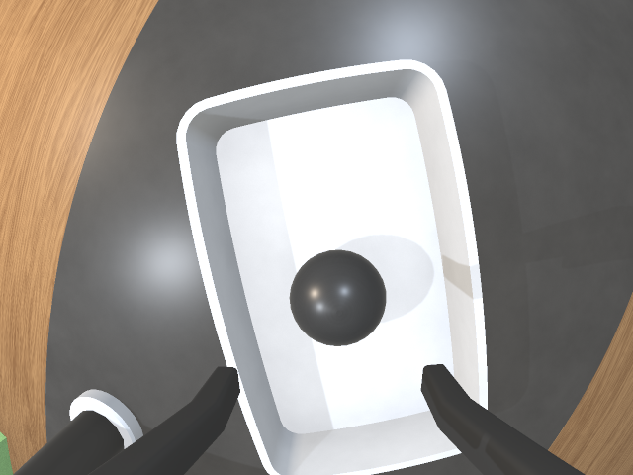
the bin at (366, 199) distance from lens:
264mm
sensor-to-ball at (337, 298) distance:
205mm
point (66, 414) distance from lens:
303mm
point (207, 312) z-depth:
281mm
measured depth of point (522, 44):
247mm
